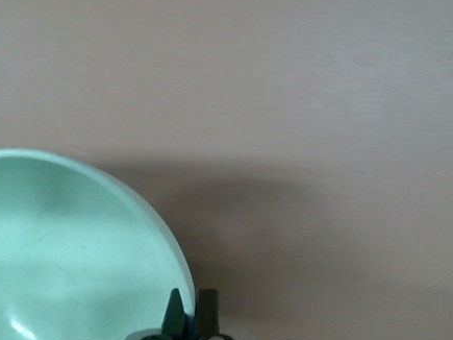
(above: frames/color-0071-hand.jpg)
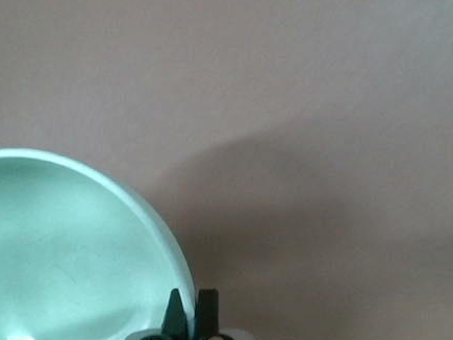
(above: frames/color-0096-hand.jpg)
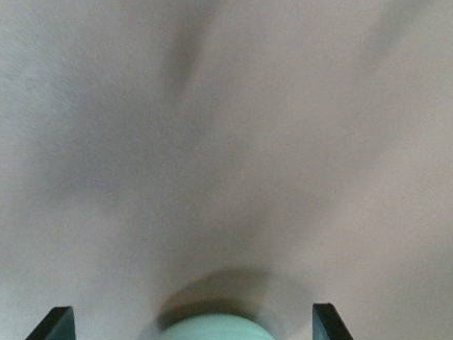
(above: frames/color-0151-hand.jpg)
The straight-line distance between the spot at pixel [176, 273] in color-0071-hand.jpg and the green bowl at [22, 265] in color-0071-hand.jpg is three inches.
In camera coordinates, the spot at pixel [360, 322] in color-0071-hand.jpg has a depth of nine inches.
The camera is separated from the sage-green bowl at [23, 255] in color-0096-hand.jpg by seven inches.
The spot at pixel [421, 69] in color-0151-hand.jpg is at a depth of nine inches.
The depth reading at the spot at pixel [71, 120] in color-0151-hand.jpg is eight inches.
